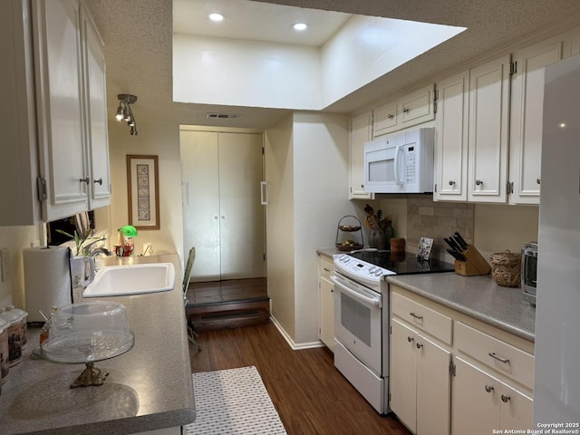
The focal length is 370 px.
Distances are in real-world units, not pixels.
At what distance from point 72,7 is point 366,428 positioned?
2.58 m

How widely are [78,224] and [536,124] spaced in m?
2.83

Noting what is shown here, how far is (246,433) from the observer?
89.7 inches

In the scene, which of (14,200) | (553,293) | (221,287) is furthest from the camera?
(221,287)

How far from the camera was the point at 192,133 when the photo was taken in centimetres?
538

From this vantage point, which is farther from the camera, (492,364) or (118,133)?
(118,133)

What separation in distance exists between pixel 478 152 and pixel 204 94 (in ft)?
6.73

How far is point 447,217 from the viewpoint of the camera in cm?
272

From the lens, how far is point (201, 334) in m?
3.93

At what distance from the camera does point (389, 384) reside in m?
2.40

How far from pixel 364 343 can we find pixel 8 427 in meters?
2.09

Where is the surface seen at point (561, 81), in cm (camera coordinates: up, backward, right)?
(36, -100, 72)

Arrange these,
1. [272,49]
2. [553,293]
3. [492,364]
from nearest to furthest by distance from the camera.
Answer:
[553,293] → [492,364] → [272,49]

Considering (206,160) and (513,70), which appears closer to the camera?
(513,70)

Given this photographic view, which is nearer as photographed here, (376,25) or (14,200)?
(14,200)

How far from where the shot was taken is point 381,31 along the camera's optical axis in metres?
2.35

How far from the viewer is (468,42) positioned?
6.07 ft

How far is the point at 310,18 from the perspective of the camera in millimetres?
2707

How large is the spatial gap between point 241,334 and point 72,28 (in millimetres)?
3236

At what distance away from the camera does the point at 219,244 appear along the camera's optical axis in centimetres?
560

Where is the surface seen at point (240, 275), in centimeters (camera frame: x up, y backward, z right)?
(-89, -568, -75)

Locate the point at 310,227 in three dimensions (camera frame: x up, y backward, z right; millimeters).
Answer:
(-88, -3469, 189)

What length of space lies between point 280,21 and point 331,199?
155cm
